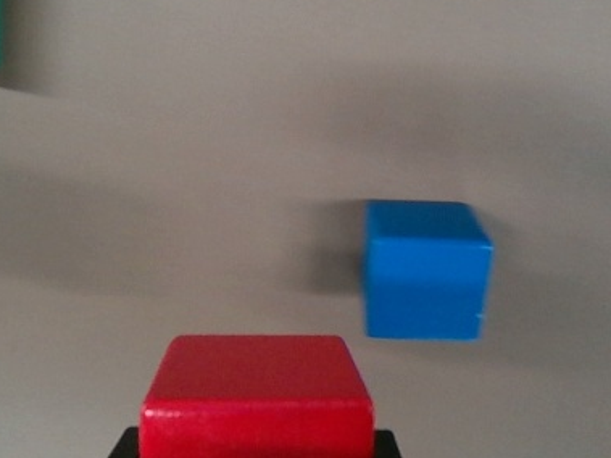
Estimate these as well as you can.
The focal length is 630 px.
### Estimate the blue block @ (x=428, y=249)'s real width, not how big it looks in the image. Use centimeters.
5.1 cm

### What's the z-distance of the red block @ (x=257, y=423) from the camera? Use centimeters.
12.9 cm

